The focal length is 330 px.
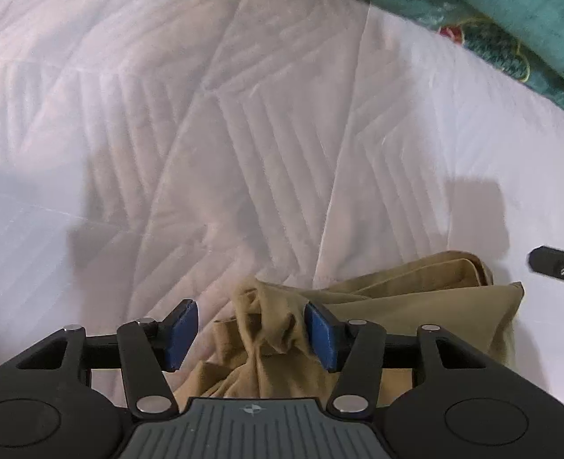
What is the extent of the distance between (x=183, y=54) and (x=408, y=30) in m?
0.28

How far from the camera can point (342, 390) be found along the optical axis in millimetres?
67

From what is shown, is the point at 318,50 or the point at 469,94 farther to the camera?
the point at 469,94

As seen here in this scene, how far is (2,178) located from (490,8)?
20.84 inches

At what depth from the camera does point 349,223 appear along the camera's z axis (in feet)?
0.91

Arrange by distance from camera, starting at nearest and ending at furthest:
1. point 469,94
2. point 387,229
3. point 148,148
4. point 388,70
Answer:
point 148,148
point 387,229
point 388,70
point 469,94

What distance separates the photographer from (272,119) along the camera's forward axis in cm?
27.3

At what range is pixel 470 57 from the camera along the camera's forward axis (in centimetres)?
36.8

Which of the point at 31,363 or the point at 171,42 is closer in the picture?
the point at 31,363

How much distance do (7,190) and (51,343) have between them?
0.716 ft

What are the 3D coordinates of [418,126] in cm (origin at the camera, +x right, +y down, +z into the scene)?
(14.4, -10.6, 31.6)

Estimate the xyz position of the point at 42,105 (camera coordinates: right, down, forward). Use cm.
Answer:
(-20.8, -11.0, 22.3)

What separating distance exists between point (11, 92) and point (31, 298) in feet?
0.63

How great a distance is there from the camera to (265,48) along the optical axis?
283mm

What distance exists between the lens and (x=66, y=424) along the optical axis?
4.6 centimetres

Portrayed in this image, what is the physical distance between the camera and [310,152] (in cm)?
27.7

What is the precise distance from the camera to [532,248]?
346 millimetres

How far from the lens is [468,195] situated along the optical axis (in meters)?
0.32

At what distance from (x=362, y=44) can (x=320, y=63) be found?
0.220 ft

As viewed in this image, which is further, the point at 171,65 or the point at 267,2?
the point at 267,2

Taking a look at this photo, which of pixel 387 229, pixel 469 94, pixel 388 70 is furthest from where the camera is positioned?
pixel 469 94

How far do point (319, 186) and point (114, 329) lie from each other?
19.8cm

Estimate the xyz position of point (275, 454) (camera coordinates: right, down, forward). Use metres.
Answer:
(0.000, 0.039, 0.048)
